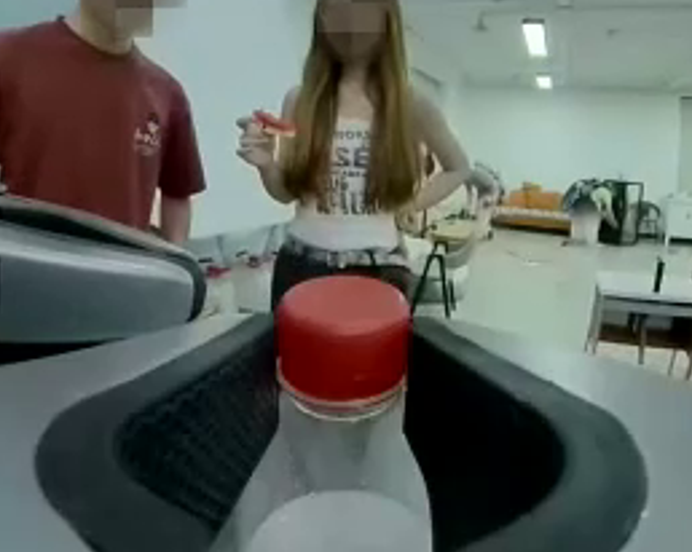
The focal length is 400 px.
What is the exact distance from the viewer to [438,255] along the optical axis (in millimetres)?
3157

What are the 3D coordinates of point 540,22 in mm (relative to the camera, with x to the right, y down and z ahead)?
(1583, -1878, 2579)

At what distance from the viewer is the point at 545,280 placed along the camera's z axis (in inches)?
155.17

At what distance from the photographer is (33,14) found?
4.496 feet

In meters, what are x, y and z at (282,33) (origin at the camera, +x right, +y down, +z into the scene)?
(-0.462, -1.688, 2.502)

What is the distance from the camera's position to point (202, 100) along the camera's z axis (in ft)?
7.05

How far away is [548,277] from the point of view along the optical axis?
3.99 metres

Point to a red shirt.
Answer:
(76,121)

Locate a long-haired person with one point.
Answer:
[352, 132]

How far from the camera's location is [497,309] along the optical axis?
325.6 centimetres

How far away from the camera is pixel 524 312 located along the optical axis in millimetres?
3204

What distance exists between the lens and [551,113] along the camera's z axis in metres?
5.10

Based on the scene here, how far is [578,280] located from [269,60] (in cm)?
352.9

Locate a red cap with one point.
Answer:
(339,341)
